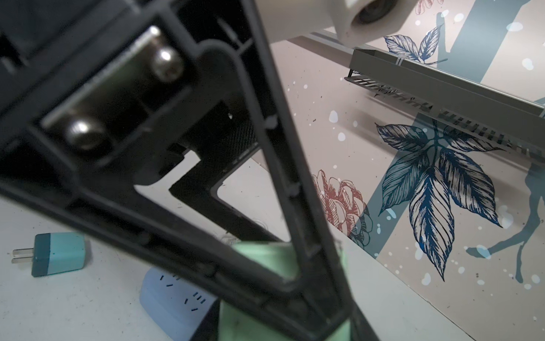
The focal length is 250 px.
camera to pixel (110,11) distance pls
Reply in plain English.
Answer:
Close to 0.051 meters.
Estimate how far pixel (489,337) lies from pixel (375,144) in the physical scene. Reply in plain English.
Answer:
Best guess: 0.460 meters.
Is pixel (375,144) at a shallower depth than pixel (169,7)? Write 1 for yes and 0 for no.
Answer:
0
